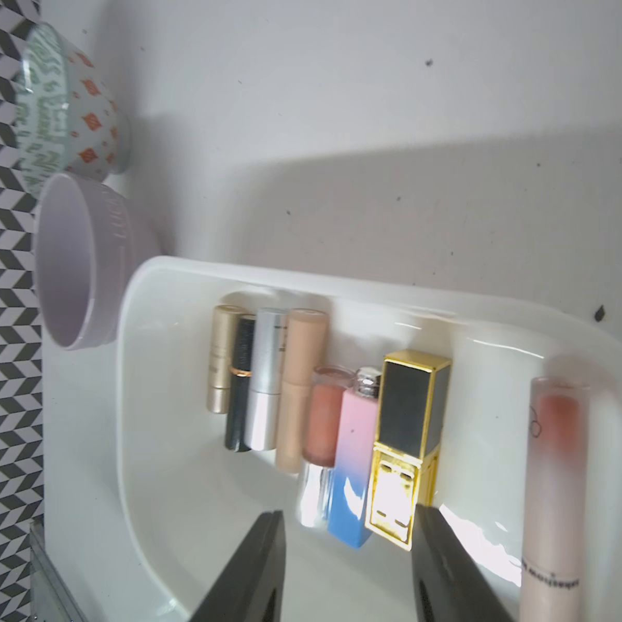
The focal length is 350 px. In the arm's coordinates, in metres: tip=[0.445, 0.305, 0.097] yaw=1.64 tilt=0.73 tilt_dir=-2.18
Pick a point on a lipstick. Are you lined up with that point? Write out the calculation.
Lipstick: pixel (270, 318)
Going straight down, the gripper lands at: (416, 455)
Gap right in the image ≈ -0.080 m
Gap up in the image ≈ 0.051 m
Image right, in the arm's axes = (cos(yaw), sin(yaw)) = (cos(1.64), sin(1.64)) = (-0.069, 0.998)
Image up, in the arm's axes = (-sin(yaw), cos(yaw)) = (-0.998, -0.069)
Move = gap right × image right + gap up × image up = -0.080 × (-0.069, 0.998) + 0.051 × (-0.998, -0.069) = (-0.045, -0.083) m
New position = tip + move = (0.445, 0.305) + (-0.045, -0.083) = (0.400, 0.222) m
Length of the move = √((-0.045)² + (-0.083)²) = 0.094 m
Lined up (within 0.02 m)? 0.094 ≥ 0.02, so no
